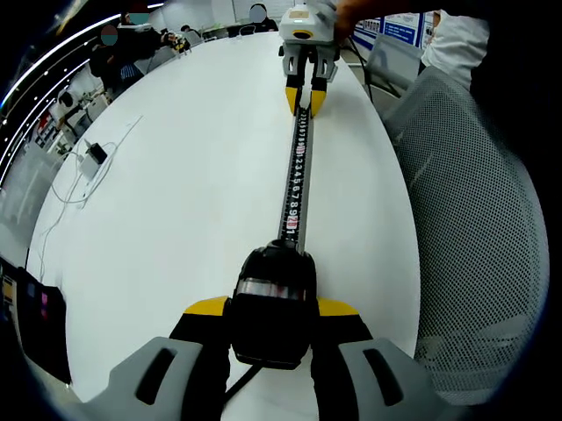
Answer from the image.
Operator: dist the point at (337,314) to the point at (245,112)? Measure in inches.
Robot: It's about 12.9 in.
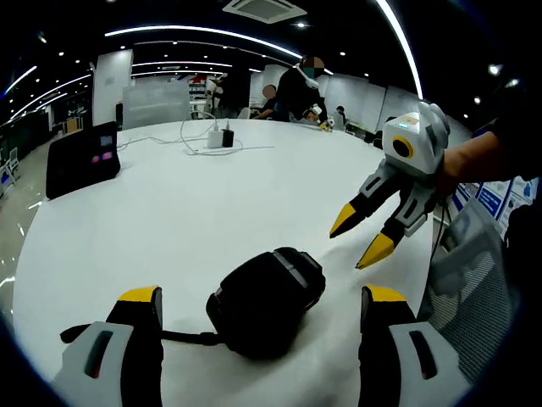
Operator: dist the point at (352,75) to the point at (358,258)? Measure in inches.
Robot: It's about 260.1 in.
